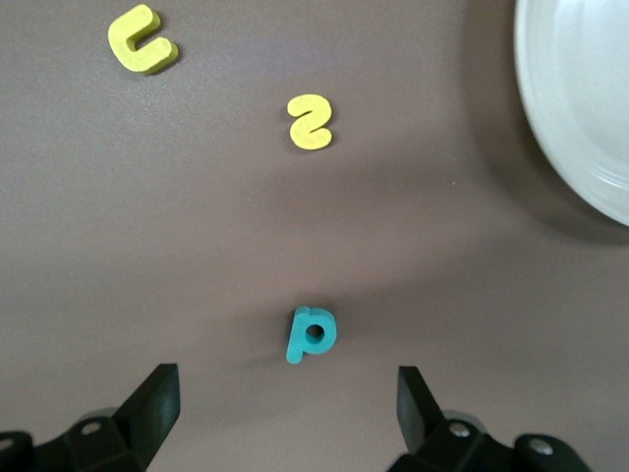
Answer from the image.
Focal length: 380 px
Measured from the fingertips, the plate at [571, 41] is 0.194m away.
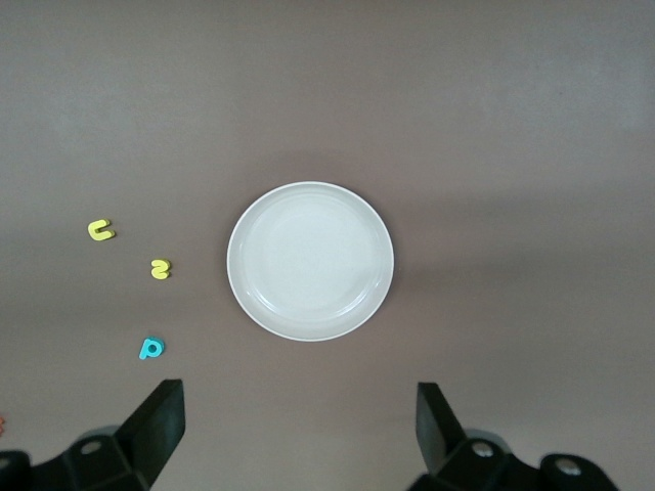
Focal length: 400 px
Measured from the fingertips, the plate at [310, 250] is 0.329m away.
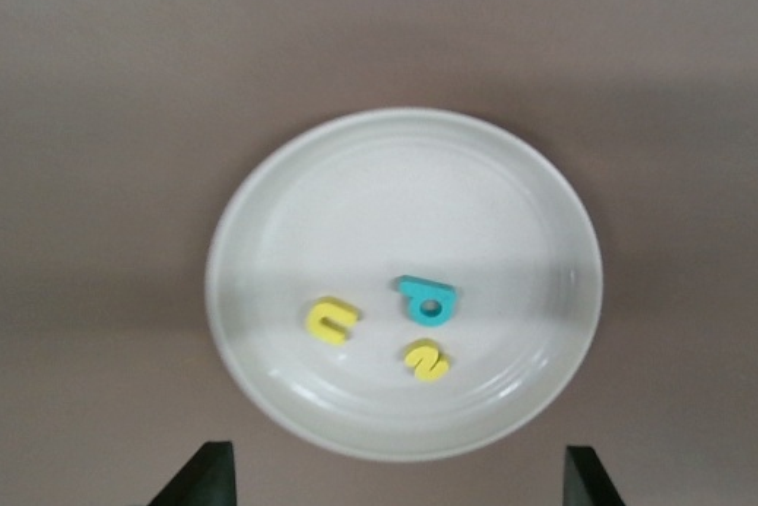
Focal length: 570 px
Measured from the fingertips, the plate at [381, 198] is 0.151m away.
